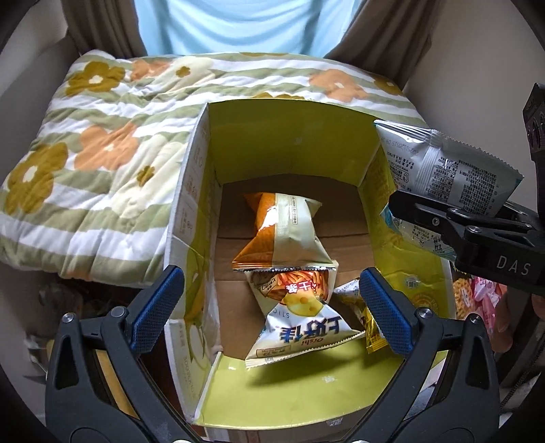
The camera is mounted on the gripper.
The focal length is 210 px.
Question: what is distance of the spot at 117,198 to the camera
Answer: 50 centimetres

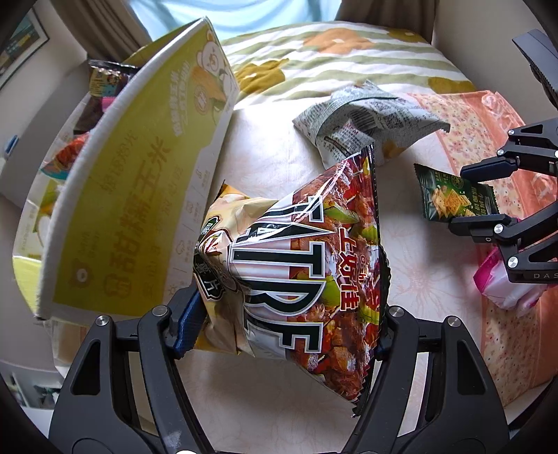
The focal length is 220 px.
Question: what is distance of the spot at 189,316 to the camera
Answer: 8 centimetres

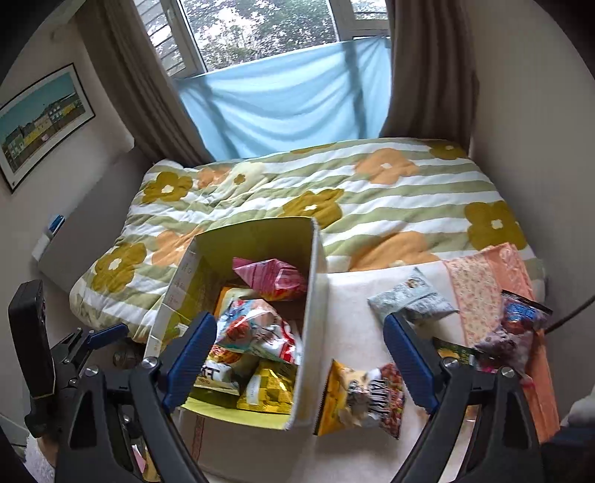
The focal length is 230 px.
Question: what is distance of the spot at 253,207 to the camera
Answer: 100 centimetres

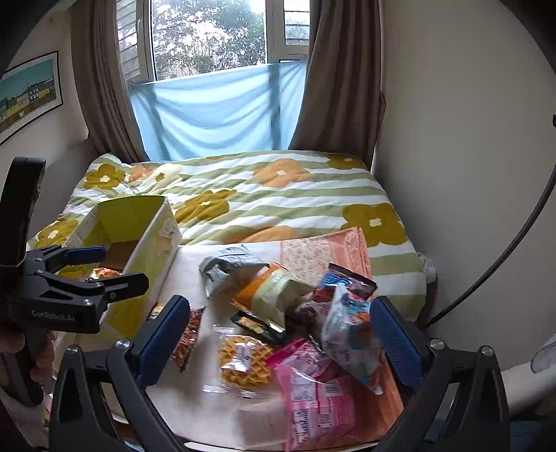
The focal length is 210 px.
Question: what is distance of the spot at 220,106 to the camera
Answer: 133 centimetres

